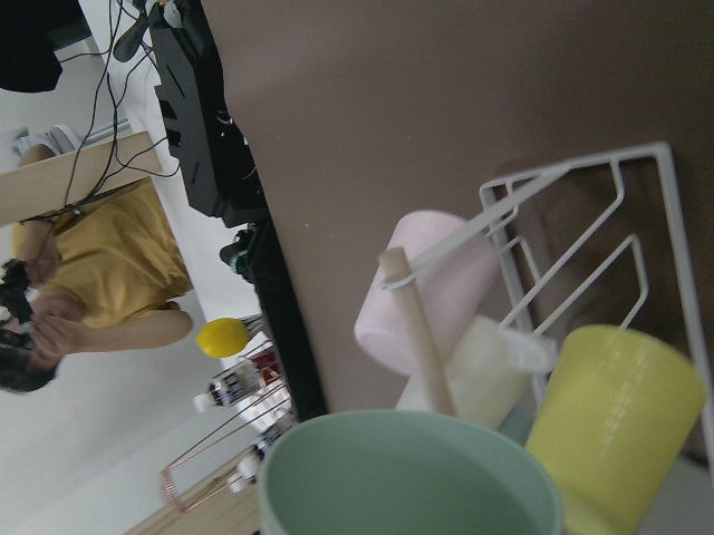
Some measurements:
The distance from the camera to point (575, 502) is 24.0 centimetres.
In this photo, of point (11, 49) and point (318, 70), the more distant one is point (11, 49).
As far as I can tell, point (712, 497) is 37.1 centimetres from the camera.
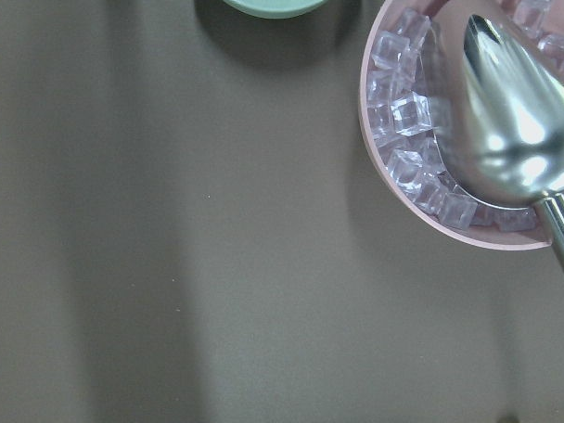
The distance from the camera to point (549, 385) is 37.0 centimetres.
As far as I can tell, point (185, 56) is 34.3 centimetres from the camera.
